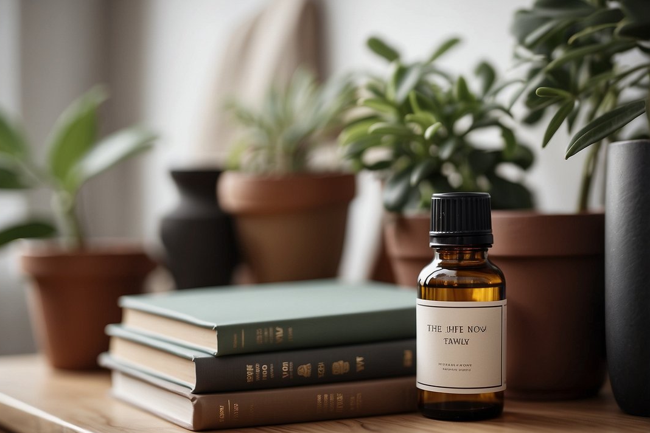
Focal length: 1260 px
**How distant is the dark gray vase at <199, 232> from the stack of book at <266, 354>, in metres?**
0.273 metres

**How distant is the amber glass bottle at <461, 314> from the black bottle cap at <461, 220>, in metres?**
0.045 metres

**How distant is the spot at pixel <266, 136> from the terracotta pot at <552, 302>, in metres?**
0.298 metres

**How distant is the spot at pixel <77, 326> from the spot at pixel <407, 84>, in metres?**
0.287 metres

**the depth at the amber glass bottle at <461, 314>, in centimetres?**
60.3 centimetres

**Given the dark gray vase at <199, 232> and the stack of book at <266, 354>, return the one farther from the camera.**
the dark gray vase

